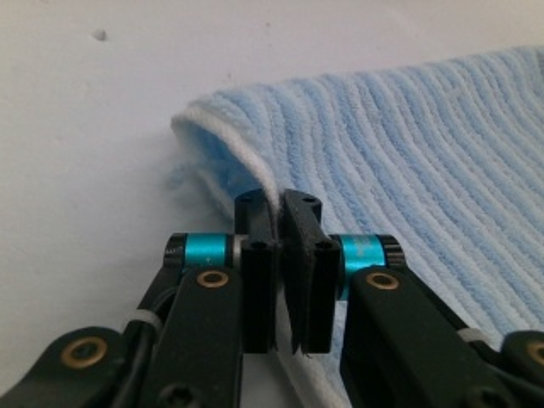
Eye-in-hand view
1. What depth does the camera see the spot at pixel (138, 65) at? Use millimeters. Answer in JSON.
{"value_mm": 143}
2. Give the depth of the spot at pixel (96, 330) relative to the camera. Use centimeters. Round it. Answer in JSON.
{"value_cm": 6}
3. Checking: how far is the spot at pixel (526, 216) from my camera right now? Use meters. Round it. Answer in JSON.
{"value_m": 0.17}
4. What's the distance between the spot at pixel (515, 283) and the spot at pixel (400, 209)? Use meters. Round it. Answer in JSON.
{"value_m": 0.05}
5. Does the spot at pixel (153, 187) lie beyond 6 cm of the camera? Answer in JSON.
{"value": true}
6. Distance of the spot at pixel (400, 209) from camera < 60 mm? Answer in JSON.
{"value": false}
